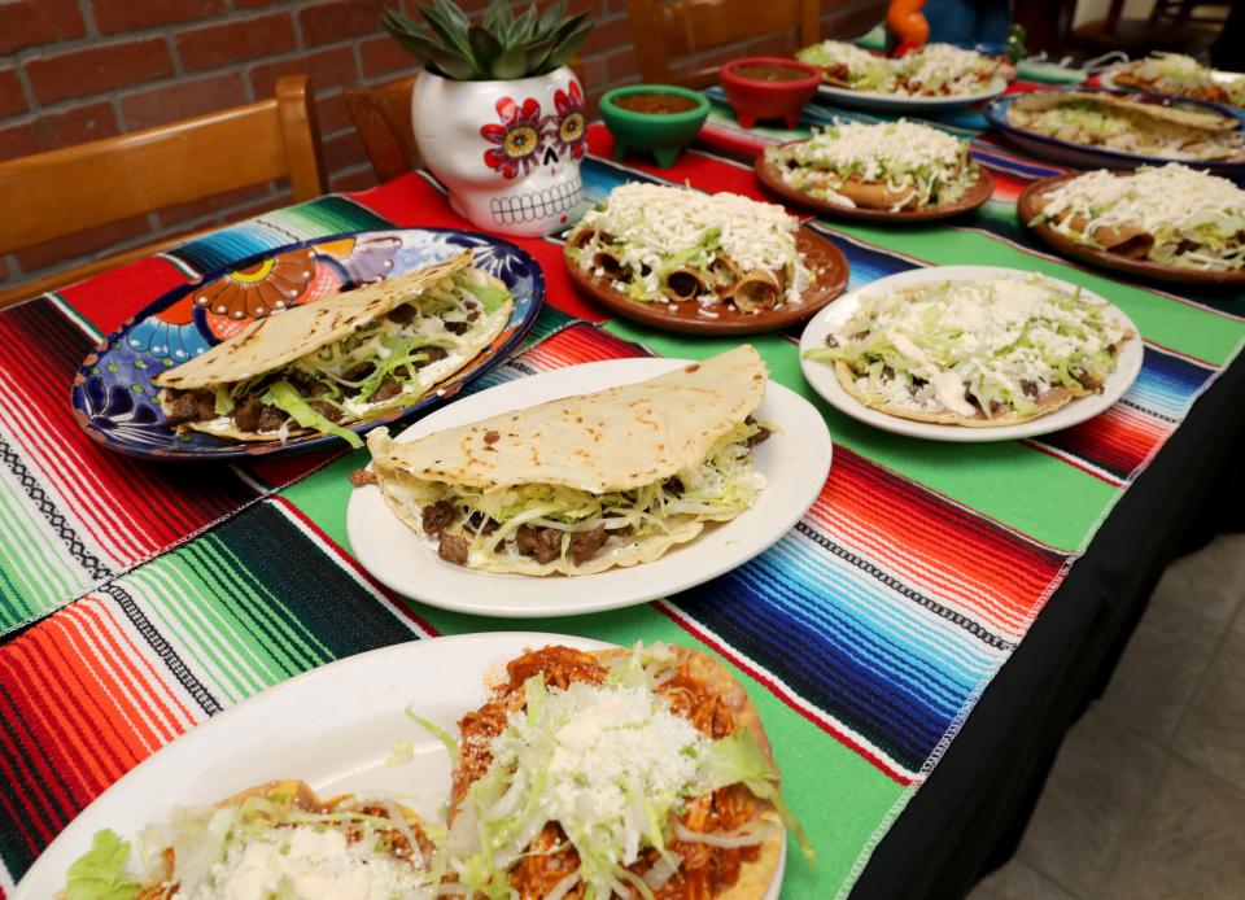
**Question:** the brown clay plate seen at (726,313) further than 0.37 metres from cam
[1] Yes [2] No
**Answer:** 1

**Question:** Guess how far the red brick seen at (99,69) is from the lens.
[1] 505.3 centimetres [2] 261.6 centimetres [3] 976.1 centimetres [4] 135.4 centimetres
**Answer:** 4

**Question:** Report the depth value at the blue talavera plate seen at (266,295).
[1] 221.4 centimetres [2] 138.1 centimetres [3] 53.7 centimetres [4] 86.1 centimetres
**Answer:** 4

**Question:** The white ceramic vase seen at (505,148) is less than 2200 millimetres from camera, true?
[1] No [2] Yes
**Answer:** 2

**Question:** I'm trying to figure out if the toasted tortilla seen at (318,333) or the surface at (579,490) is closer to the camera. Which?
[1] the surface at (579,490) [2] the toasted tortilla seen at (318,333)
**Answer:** 1

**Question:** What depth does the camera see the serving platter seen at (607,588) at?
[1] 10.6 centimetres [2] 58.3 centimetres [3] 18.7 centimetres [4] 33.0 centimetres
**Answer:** 2

